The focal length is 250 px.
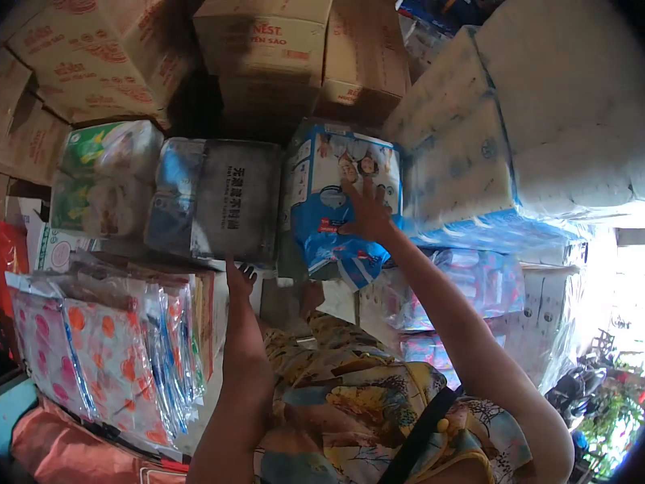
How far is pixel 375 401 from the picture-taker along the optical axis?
23.3 centimetres

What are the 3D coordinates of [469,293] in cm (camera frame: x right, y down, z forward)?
(36.7, 12.9, 52.9)

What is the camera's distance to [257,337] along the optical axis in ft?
1.33

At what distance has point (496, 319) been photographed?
746mm

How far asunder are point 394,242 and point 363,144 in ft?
0.79

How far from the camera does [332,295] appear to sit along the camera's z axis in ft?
4.10

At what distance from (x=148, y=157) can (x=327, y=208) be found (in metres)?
0.62

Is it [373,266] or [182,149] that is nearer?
[373,266]

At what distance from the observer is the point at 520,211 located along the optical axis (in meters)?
0.25

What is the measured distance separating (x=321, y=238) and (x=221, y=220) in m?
0.29

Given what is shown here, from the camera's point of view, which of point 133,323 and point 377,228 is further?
point 377,228

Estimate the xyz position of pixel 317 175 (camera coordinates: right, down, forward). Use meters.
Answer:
(-0.009, -0.131, 0.478)

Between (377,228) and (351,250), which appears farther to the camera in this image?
(351,250)

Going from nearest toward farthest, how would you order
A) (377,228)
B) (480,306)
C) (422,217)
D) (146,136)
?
(377,228), (422,217), (480,306), (146,136)

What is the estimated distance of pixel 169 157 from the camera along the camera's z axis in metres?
0.66

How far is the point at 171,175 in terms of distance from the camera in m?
0.67

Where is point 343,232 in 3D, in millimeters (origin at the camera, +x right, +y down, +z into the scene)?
(43, -19, 493)

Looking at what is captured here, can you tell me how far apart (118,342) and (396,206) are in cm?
59.6

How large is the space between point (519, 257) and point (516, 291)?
13.0cm

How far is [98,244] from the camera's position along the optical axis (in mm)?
929

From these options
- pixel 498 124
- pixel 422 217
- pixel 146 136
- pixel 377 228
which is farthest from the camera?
pixel 146 136

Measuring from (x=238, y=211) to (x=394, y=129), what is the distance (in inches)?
18.41

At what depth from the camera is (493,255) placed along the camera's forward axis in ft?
1.81
